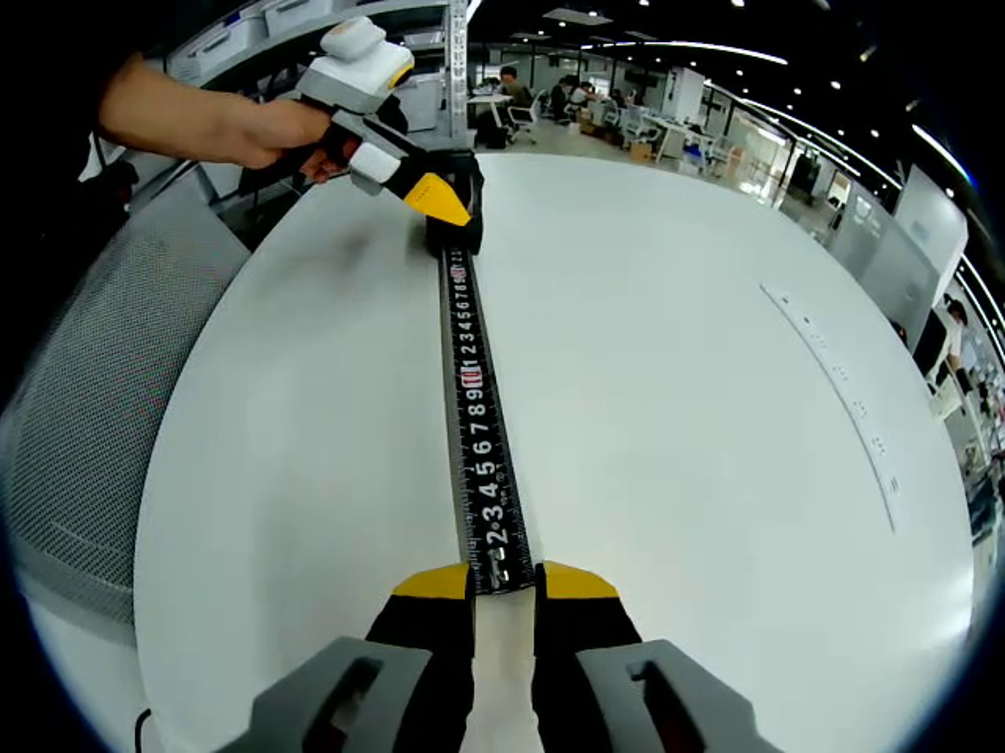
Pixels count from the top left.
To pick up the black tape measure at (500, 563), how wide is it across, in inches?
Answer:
Somewhere near 1.0 inches.
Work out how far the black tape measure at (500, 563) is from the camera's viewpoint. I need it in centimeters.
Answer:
Approximately 11.1 centimeters.
